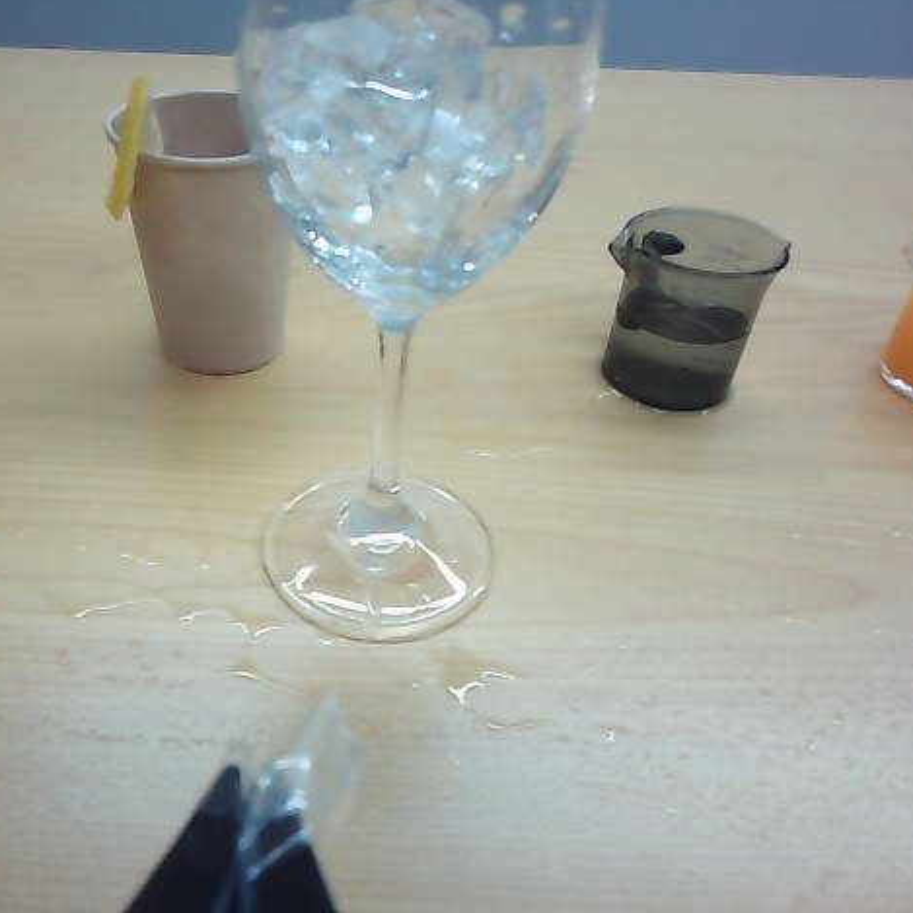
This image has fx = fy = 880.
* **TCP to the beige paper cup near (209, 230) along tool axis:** 25 cm
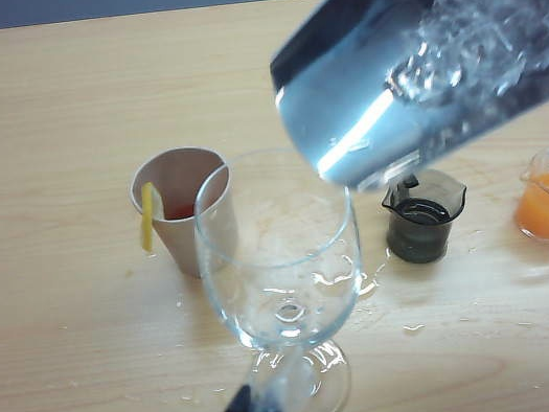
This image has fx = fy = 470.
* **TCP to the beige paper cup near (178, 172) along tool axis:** 29 cm
